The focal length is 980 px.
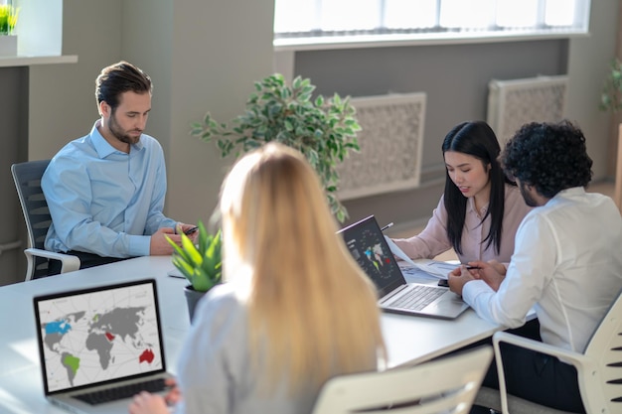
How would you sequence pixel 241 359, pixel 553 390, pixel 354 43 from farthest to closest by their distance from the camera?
pixel 354 43
pixel 553 390
pixel 241 359

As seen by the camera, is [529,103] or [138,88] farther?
[529,103]

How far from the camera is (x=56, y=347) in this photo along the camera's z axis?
2078 mm

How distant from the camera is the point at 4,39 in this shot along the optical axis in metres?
4.12

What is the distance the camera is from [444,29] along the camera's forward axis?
663 centimetres

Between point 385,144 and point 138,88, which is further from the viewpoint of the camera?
point 385,144

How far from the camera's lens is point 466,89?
6.82 metres

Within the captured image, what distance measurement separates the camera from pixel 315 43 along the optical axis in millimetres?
5539

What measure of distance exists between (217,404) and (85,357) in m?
0.55

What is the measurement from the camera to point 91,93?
177 inches

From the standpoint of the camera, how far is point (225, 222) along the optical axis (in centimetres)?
171

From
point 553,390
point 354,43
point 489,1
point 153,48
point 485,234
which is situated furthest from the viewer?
point 489,1

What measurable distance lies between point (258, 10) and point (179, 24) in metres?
0.53

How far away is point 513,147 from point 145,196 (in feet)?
4.65

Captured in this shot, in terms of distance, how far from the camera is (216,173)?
489 centimetres

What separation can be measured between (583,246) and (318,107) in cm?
267

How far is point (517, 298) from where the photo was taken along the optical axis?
2602 millimetres

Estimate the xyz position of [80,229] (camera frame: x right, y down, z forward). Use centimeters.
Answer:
(-77, 8, 330)

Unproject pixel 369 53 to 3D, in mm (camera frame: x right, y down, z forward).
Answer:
(355, -940, 6008)

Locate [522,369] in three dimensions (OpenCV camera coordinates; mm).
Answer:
(582, 449, 2715)

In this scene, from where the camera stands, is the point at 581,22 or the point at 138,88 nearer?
the point at 138,88

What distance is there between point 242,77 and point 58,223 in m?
1.78

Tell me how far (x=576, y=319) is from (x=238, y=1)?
271 centimetres
